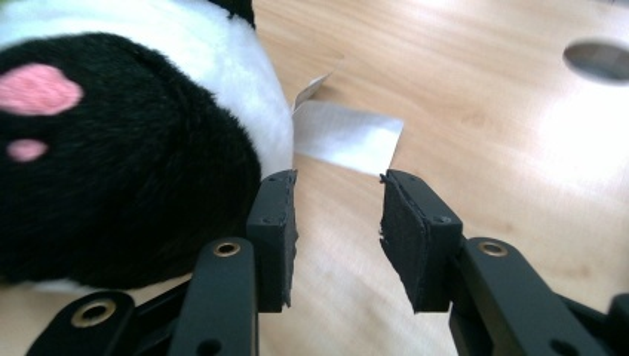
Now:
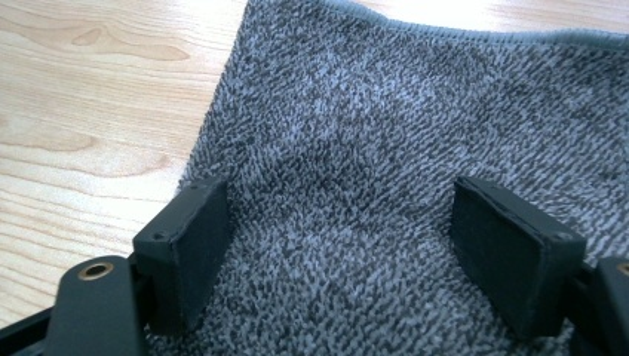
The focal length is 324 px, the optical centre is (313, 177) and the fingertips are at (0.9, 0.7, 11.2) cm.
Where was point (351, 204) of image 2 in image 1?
out of view
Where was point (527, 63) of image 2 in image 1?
out of view
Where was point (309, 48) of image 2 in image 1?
out of view
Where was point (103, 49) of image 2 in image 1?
[491, 137]
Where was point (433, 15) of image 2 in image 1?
out of view
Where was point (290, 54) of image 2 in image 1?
out of view
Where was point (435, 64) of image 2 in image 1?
out of view
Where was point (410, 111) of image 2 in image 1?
out of view
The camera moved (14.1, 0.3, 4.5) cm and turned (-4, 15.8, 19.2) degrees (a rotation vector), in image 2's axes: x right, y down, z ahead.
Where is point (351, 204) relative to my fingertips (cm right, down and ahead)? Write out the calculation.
Same point in image 1: out of view, so can't triangulate
Depth by eye ≈ 9.3 cm
Right of the camera = (x - centre x) · depth / focal length = (351 - 313) · 9.3 / 324 = 1.1 cm
Down from the camera = (y - centre y) · depth / focal length = (204 - 177) · 9.3 / 324 = 0.8 cm
From the fingertips = (right, down, depth) - fingertips = (1.1, 0.8, 9.3) - (0.9, 0.7, 11.2) = (0.2, 0.1, -1.9) cm
Between the fingers? yes
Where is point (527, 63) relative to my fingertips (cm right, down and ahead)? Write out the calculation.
Same point in image 1: out of view, so can't triangulate
Depth by eye ≈ 11.1 cm
Right of the camera = (x - centre x) · depth / focal length = (527 - 313) · 11.1 / 324 = 7.3 cm
Down from the camera = (y - centre y) · depth / focal length = (63 - 177) · 11.1 / 324 = -3.9 cm
From the fingertips = (right, down, depth) - fingertips = (7.3, -3.9, 11.1) - (0.9, 0.7, 11.2) = (6.4, -4.6, -0.1) cm
Between the fingers? no
